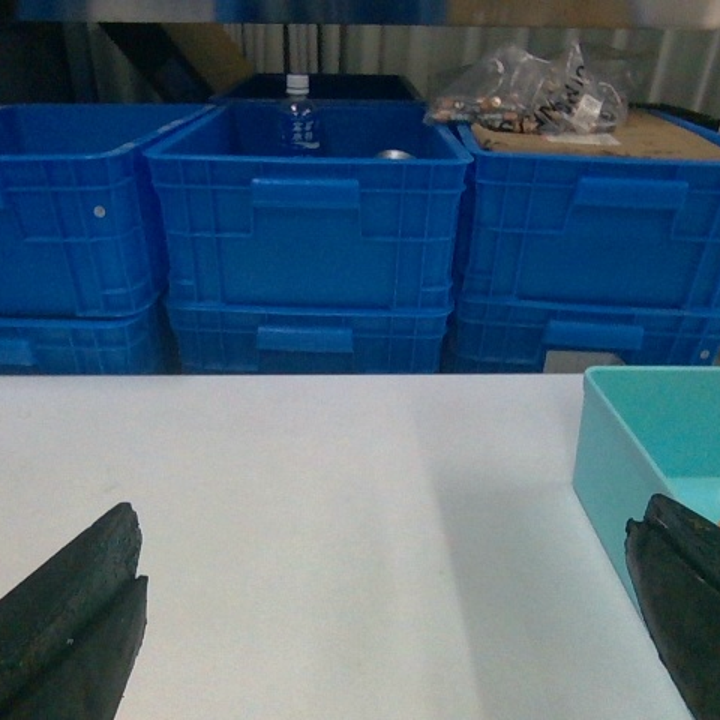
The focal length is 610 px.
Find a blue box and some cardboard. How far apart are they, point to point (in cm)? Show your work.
Blue box: at (344, 228), depth ≈ 59.5 cm
Cardboard: at (647, 135), depth ≈ 75.9 cm
Gap across the image ≈ 41.3 cm
Depth gap = 75.9 − 59.5 = 16.4 cm
Total distance = √(gap across the image² + depth gap²) = √(41.3² + 16.4²) = 44.4 cm
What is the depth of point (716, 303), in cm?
65.2
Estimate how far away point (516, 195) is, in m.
0.612
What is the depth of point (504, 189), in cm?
61.1
